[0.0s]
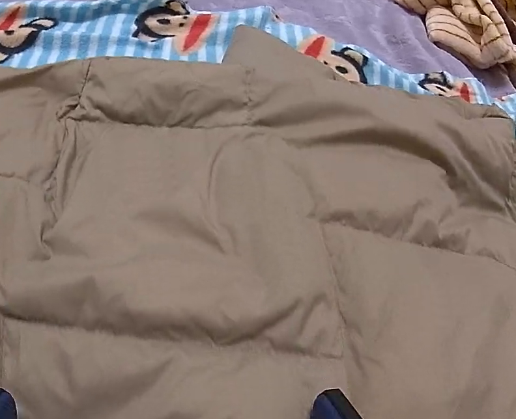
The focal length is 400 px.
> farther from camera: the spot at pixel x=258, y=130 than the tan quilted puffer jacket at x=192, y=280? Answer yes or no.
yes
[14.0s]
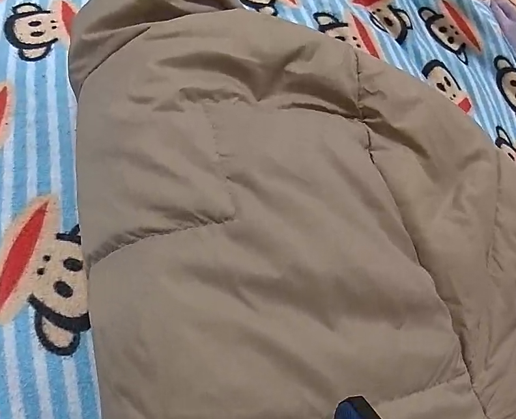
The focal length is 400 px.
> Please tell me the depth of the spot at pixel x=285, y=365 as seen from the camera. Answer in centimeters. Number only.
11.8
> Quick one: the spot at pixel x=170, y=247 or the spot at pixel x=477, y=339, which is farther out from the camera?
spot at pixel x=477, y=339
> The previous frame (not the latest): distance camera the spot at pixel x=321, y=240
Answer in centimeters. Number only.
16.0
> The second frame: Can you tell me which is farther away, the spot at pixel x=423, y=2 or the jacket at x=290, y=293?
spot at pixel x=423, y=2
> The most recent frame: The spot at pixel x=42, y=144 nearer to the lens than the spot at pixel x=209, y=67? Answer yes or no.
no
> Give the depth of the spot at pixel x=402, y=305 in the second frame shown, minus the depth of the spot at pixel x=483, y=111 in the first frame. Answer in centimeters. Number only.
-14.0
